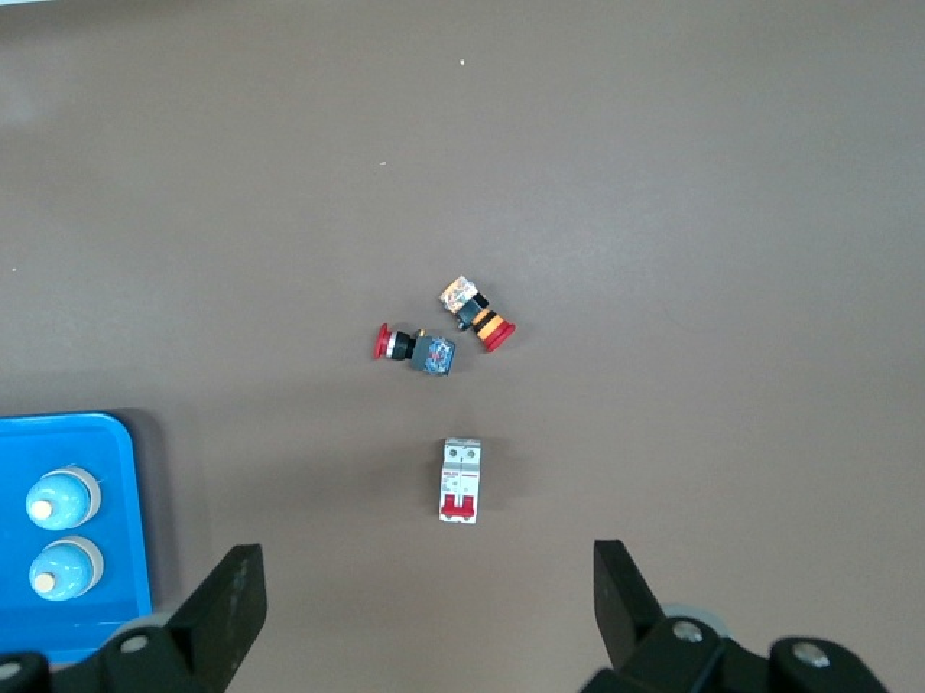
Prompt: how far sideways is the white circuit breaker from the tool tip
I need it in centimeters.
Response: 0.9 right

Prompt: What is the depth gap between the gripper fingertips and the white circuit breaker, along the approach direction only? I need it in centimeters.
Response: 37.6

